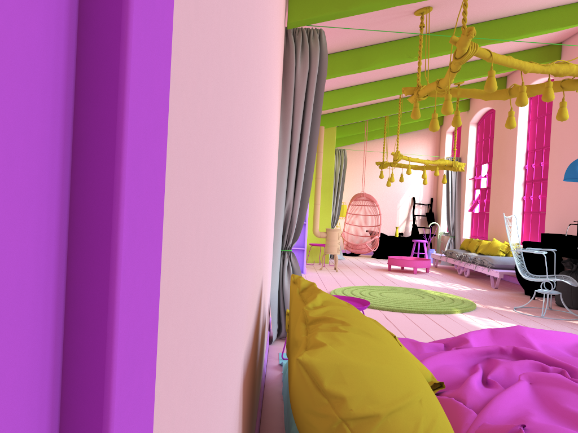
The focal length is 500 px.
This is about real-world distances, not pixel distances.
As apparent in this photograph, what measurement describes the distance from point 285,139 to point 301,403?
339 cm

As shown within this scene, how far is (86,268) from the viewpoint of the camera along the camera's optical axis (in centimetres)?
22

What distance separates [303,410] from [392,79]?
7.67 metres

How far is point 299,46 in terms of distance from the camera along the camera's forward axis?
446cm

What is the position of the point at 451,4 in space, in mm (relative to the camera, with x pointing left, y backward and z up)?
(-1720, -5306, 2314)

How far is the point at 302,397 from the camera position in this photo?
1.22 m

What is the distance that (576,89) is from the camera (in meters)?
4.40

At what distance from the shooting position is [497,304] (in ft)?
22.2

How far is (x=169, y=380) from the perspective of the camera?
36cm

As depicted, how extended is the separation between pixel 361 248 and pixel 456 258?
194cm

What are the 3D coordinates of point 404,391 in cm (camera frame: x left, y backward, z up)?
(-31, -135, -46)

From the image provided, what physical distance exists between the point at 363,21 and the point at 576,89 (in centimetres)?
217

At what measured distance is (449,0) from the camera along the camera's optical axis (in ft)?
17.0

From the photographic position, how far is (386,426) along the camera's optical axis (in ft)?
4.13

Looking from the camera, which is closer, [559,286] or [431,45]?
[431,45]

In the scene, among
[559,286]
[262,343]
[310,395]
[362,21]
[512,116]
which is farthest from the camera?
[559,286]

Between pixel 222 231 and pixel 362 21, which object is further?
pixel 362 21

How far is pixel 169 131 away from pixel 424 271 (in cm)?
1082

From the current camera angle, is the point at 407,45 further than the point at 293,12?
Yes

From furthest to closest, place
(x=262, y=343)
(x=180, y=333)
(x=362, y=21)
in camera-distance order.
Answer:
(x=362, y=21) > (x=262, y=343) > (x=180, y=333)

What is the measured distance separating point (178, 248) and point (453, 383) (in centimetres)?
221

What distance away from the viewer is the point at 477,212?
11.9 m

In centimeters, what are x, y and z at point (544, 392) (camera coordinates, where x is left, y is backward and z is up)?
(-107, -209, -71)
